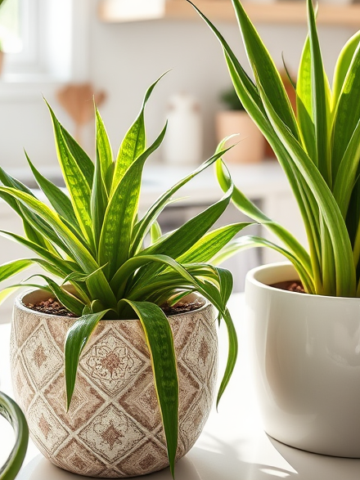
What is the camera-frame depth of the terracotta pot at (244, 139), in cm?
319.9
